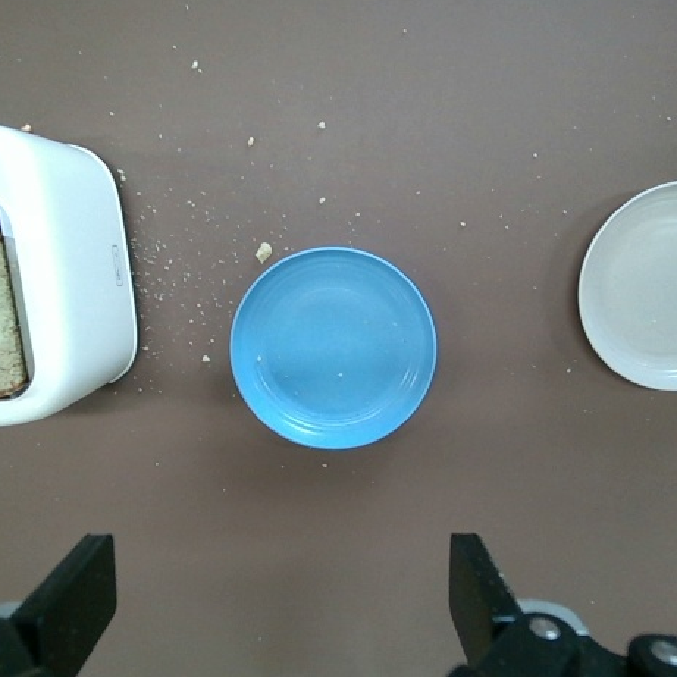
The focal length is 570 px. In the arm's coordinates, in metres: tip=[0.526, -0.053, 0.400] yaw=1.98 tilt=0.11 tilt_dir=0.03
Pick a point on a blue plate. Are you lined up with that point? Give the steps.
Blue plate: at (334, 335)
Going straight down, the gripper lands at: (326, 317)
Error right in the image ≈ 0.006 m
Error up in the image ≈ -0.018 m
Image right, in the arm's axes = (cos(yaw), sin(yaw)) = (cos(1.98), sin(1.98)) = (-0.398, 0.917)
Image up, in the arm's axes = (-sin(yaw), cos(yaw)) = (-0.917, -0.398)
Move = error right * image right + error up * image up = 0.006 * (-0.398, 0.917) + (-0.018) * (-0.917, -0.398) = (0.014, 0.013) m
Goal = tip + move = (0.526, -0.053) + (0.014, 0.013) = (0.540, -0.040) m
Length of the move = sqrt(0.014^2 + 0.013^2) = 0.019 m
Lined up (within 0.02 m)? 0.019 < 0.02, so yes
